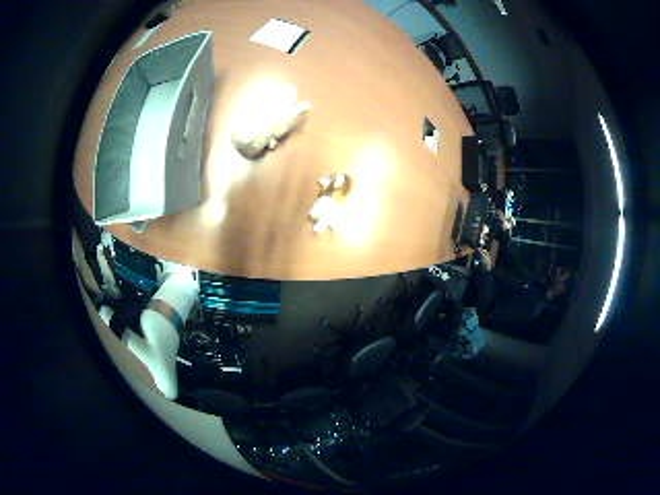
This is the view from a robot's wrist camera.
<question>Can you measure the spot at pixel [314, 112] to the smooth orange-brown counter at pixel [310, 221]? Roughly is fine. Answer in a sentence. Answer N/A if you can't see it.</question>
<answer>Measured point to point, the spot at pixel [314, 112] and the smooth orange-brown counter at pixel [310, 221] are 31 centimeters apart.</answer>
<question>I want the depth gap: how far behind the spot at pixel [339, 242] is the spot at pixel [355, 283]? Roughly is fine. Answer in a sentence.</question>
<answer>Compared with the spot at pixel [339, 242], the spot at pixel [355, 283] is farther from the lens by 105 centimeters.</answer>
